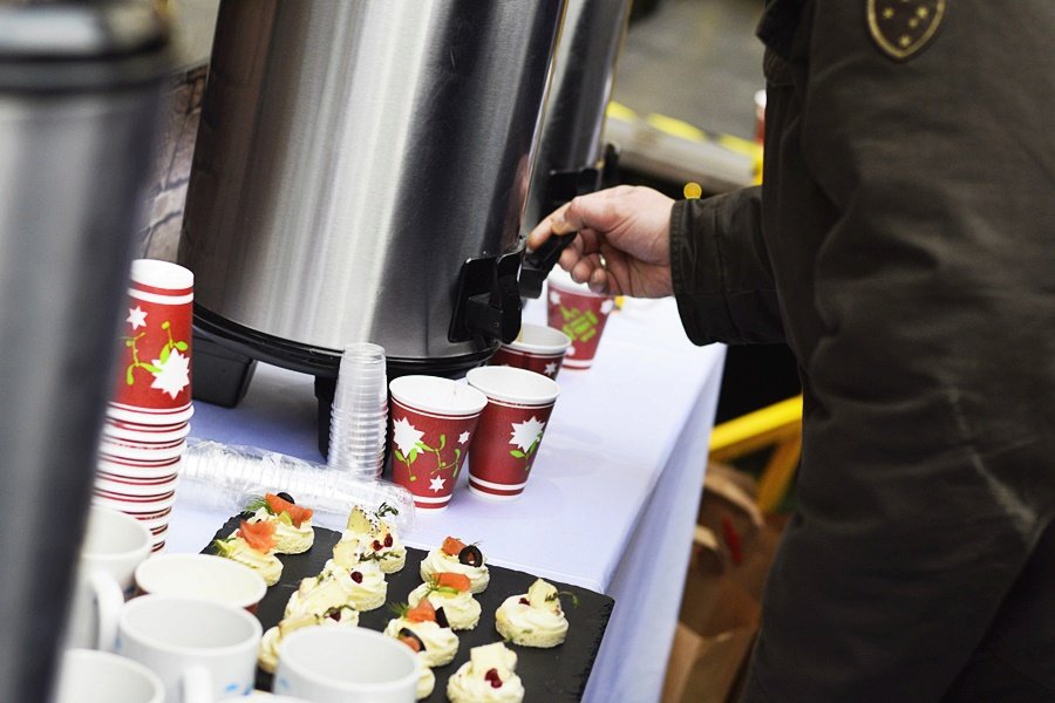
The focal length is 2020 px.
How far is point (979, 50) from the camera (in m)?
1.132
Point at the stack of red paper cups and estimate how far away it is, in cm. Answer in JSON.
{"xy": [150, 397], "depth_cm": 121.9}
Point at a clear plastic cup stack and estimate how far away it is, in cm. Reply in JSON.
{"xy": [360, 411], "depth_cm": 142.3}
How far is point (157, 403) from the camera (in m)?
1.223
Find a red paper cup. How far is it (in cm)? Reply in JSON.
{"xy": [156, 343], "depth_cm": 122.4}
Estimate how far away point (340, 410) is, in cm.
142.9
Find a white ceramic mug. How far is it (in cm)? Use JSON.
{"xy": [104, 577], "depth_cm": 104.7}
